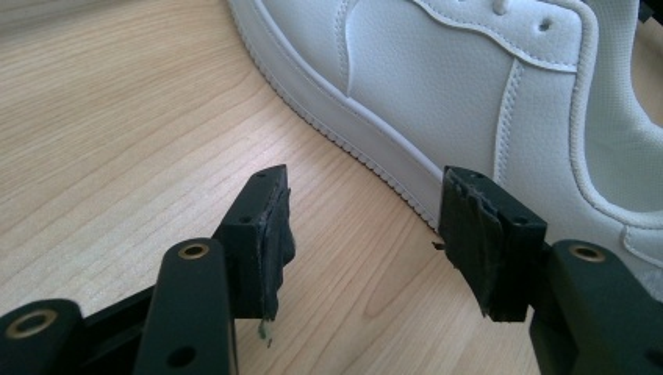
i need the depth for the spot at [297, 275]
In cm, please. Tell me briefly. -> The spot at [297, 275] sits 14.9 cm from the camera.
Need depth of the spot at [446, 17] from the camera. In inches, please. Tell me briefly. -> The distance from the camera to the spot at [446, 17] is 5.1 in.
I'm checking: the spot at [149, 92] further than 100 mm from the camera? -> Yes
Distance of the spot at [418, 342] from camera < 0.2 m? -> Yes
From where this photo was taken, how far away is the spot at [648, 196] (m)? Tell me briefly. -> The camera sees the spot at [648, 196] at a depth of 0.156 m.
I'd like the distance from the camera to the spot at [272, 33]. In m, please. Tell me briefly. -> In camera coordinates, the spot at [272, 33] has a depth of 0.166 m.
